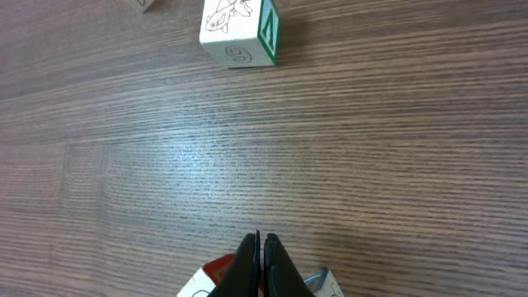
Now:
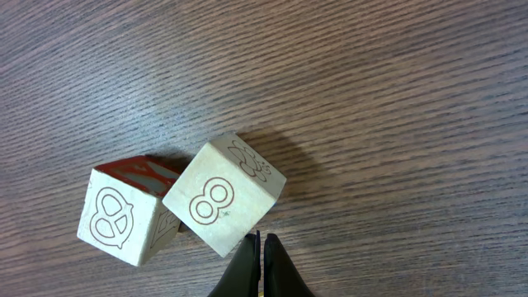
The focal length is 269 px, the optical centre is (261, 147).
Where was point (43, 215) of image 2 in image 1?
[118, 264]
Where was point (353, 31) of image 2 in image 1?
[467, 226]
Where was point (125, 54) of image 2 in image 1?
[249, 162]
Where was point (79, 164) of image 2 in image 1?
[170, 235]
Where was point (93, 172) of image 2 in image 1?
[200, 270]
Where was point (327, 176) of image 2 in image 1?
out of view
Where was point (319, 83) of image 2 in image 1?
[421, 259]
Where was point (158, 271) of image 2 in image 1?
out of view
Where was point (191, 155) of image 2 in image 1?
hidden
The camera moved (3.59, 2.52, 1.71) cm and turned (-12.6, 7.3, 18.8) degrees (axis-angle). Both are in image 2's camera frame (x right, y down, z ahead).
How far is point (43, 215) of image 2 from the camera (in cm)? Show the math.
In image 1: (118, 264)
Lens distortion: small
Corrected for the turn = (118, 264) rotated by (12.6, -7.3, -18.8) degrees = (123, 248)
Shift in x = 123 - 43 = 80 px
Pixels from centre = 123 - 261 = -138 px
Depth = (focal length * move right - pixels from centre * move ahead) / shift = (269 * 3.59 - (-138) * 1.71) / 80 = (965.71 - (-235.98)) / 80 = 1201.69 / 80 = 15.0 cm
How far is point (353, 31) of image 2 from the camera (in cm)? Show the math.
In image 1: (467, 226)
Lens distortion: small
Corrected for the turn = (467, 226) rotated by (12.6, -7.3, -18.8) degrees = (419, 104)
Shift in y = 104 - 31 = 73 px
Pixels from centre = 104 - 147 = -43 px
Depth = (focal length * move down - pixels from centre * move ahead) / shift = (269 * 2.52 - (-43) * 1.71) / 73 = (677.88 - (-73.53)) / 73 = 751.41 / 73 = 10.3 cm
